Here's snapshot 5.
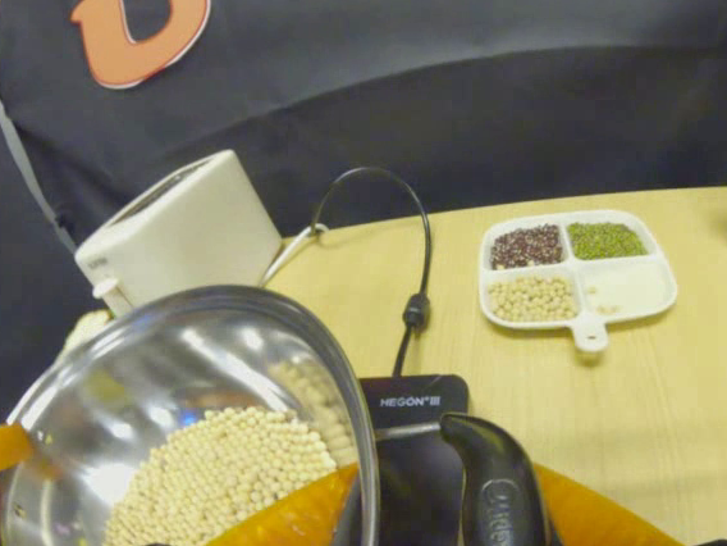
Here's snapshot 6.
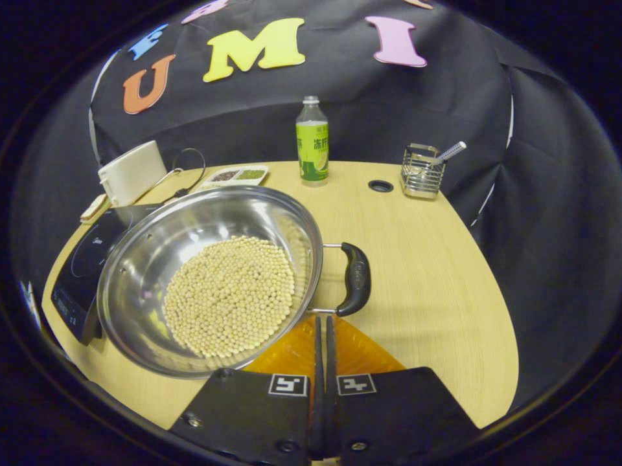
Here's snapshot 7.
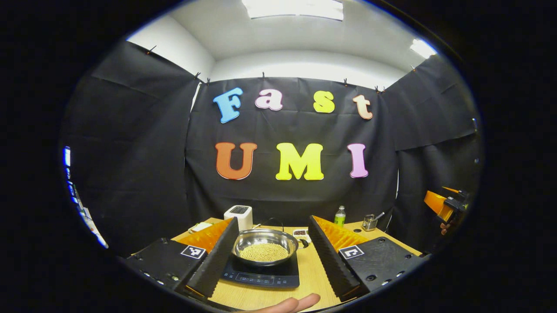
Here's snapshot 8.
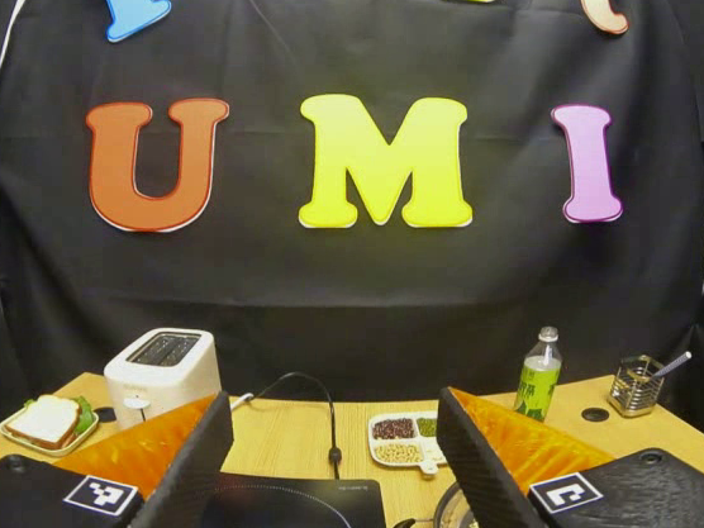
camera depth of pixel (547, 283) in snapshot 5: 12in.
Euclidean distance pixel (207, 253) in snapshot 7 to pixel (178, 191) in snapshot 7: 40in.
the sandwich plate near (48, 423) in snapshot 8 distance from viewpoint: 17in.
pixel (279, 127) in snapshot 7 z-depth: 40in.
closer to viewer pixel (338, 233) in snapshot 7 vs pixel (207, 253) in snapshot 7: Pixel (207, 253) in snapshot 7.
